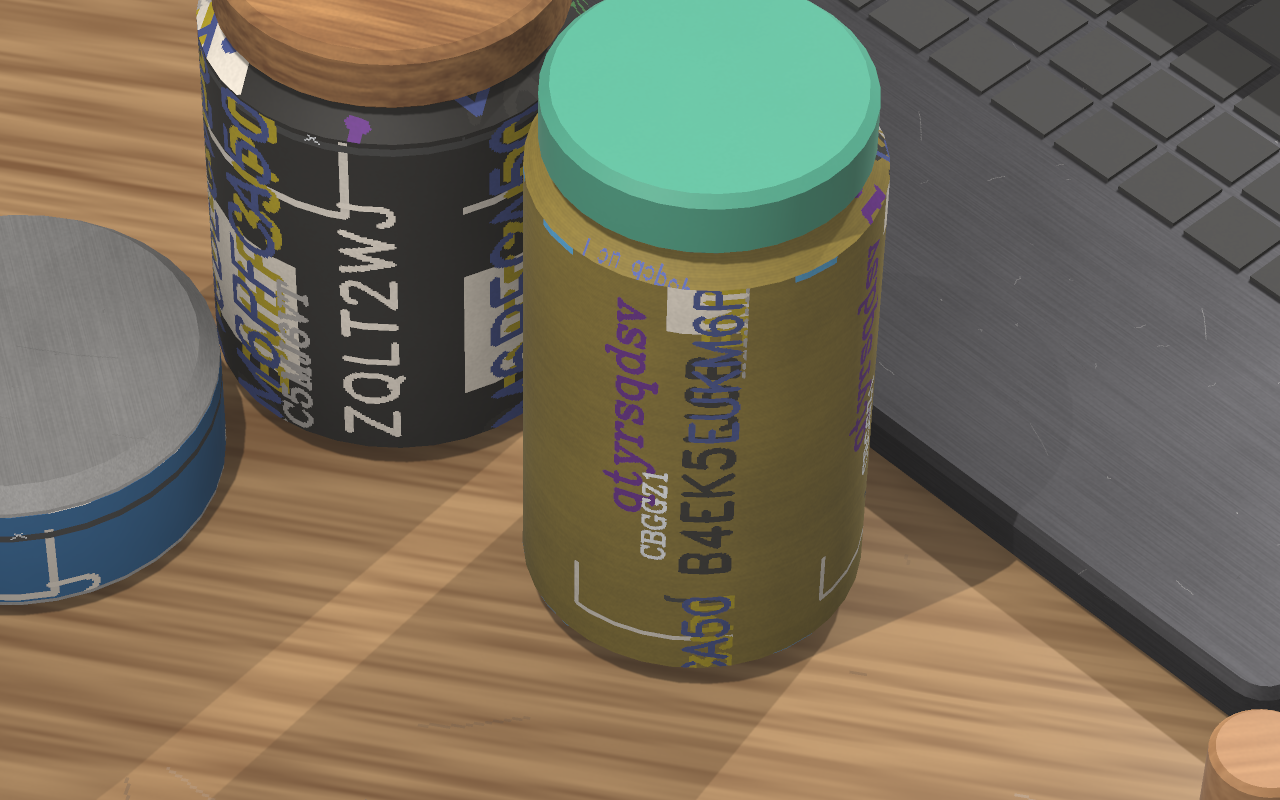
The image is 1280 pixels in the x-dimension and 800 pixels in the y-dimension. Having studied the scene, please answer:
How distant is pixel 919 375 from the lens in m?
1.00

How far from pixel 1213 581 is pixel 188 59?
0.27m

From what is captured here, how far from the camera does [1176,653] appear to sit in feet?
3.14

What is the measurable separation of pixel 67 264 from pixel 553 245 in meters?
0.14

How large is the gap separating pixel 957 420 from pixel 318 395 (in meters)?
0.13

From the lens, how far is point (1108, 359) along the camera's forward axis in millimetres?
1008

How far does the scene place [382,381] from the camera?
98.1 centimetres

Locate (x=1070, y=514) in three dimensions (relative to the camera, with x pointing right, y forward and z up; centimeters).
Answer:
(8.8, 97.7, -2.3)

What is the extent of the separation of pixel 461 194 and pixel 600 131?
0.243ft

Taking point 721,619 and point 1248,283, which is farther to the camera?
point 1248,283

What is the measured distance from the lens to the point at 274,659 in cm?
96.2

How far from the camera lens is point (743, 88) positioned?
2.910 feet

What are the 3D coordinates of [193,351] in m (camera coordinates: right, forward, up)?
(-0.090, 0.972, 0.010)

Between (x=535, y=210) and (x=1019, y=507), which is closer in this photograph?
(x=535, y=210)

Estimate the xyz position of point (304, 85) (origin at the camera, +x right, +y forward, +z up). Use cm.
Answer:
(-6.5, 93.1, 6.1)

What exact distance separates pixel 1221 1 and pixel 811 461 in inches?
8.52

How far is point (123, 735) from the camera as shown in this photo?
948mm

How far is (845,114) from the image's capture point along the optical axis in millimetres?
882

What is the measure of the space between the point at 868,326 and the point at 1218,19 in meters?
0.20

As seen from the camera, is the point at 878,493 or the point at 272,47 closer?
the point at 272,47

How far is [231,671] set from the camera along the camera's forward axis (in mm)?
960
